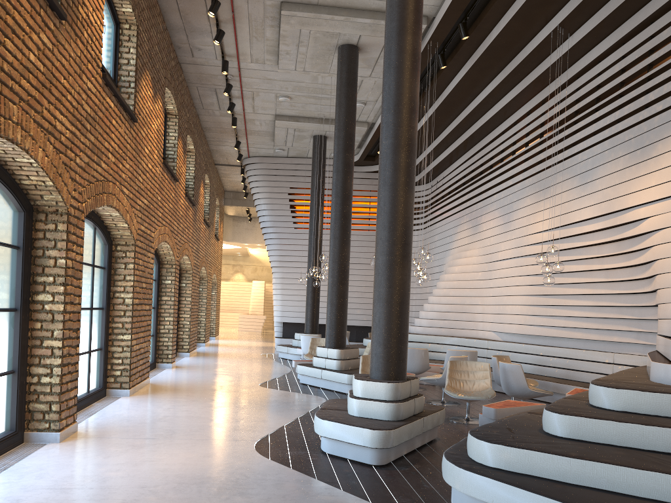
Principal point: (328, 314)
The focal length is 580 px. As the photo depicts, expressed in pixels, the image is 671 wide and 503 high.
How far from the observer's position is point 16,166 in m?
4.80

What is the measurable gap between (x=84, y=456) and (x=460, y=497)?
127 inches

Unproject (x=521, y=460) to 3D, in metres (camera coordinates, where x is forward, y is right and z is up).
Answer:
(3.71, 1.24, -0.94)

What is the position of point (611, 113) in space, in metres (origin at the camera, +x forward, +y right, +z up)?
(8.17, 4.00, 2.84)

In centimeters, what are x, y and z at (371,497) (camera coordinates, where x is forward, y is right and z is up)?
(432, 32, -137)

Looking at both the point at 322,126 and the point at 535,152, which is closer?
the point at 535,152

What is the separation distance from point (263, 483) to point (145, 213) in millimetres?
5705

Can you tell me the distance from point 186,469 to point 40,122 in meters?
3.10

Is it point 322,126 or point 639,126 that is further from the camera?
point 322,126

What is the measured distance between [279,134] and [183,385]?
8405mm

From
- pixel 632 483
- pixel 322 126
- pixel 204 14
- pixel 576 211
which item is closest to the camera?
pixel 632 483

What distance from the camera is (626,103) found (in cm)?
778

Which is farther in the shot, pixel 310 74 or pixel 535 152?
pixel 310 74

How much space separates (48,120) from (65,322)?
1.84m

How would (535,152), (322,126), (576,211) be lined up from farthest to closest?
(322,126) > (535,152) > (576,211)

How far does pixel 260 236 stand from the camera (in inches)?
1212

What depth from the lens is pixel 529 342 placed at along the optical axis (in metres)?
10.7

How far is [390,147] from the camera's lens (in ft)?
18.7

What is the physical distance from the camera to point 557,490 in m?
3.43

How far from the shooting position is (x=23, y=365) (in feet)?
17.7

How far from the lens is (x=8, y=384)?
521cm

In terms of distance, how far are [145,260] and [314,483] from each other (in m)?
5.73

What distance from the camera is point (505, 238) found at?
37.4 ft
